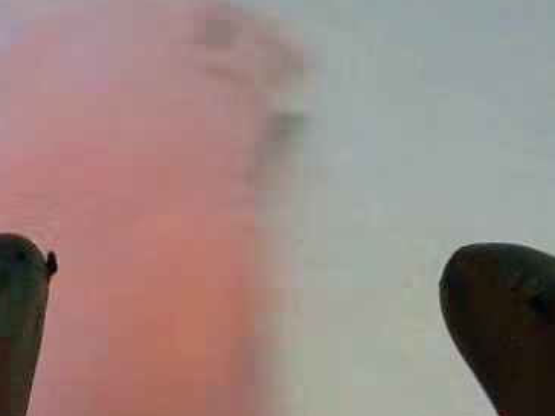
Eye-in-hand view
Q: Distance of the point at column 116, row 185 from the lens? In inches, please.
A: 8.2 in.
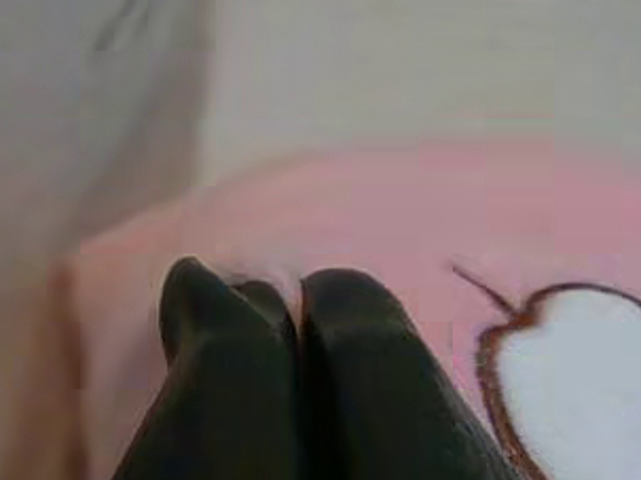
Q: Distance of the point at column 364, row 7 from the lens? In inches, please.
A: 32.9 in.
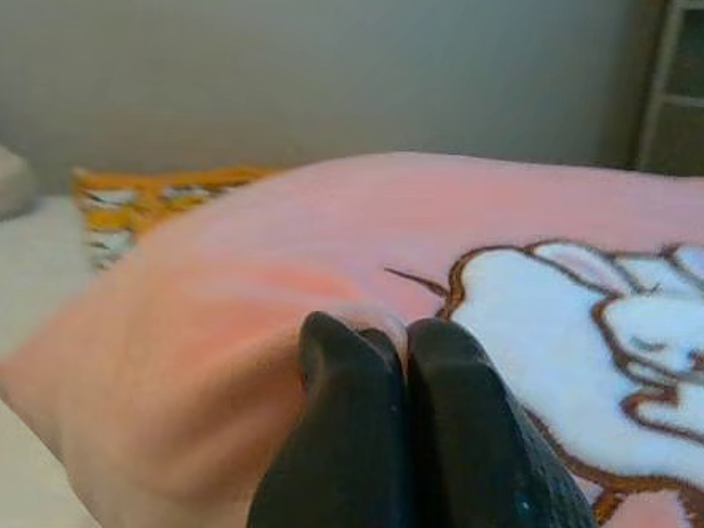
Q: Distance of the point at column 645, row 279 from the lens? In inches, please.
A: 7.5 in.
